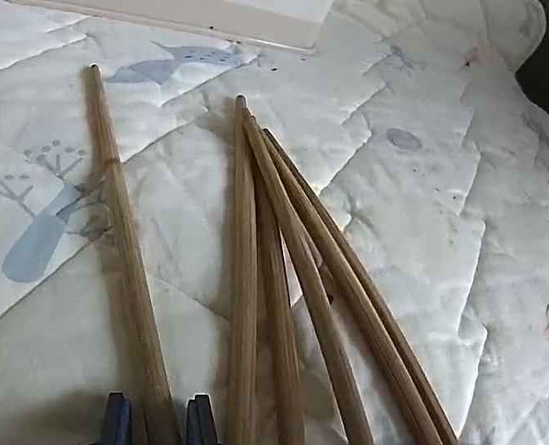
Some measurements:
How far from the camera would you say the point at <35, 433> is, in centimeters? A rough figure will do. Around 10 centimeters.
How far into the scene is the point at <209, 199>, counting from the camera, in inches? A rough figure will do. Around 7 inches.
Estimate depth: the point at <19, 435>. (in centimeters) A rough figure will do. Around 10 centimeters.
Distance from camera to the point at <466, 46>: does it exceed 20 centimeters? Yes.
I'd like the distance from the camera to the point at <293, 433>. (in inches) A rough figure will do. Around 5 inches.
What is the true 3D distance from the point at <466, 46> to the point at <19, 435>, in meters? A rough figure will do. Around 0.49 meters.
